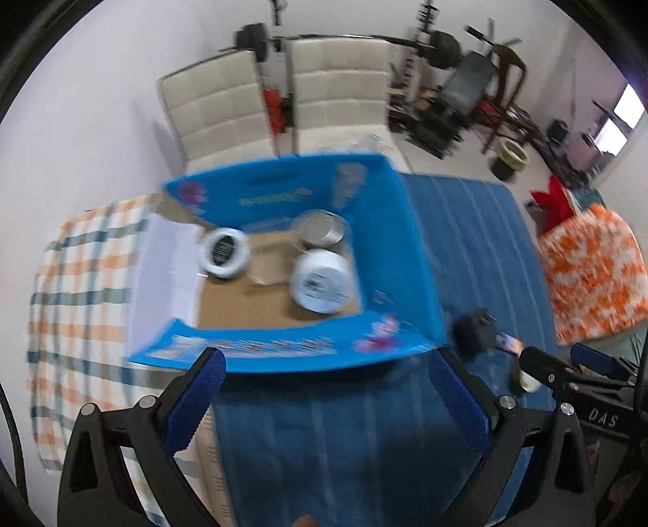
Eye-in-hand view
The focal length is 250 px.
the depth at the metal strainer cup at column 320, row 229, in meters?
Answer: Approximately 0.31m.
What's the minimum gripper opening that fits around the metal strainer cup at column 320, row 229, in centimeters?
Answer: Approximately 7cm.
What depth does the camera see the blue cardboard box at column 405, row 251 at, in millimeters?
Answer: Approximately 261mm.
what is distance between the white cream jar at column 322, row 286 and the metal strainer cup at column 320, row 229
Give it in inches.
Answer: Approximately 3in.
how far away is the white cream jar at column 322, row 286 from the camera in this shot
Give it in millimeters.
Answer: Approximately 284mm.
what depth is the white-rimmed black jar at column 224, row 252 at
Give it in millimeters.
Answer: Approximately 330mm.
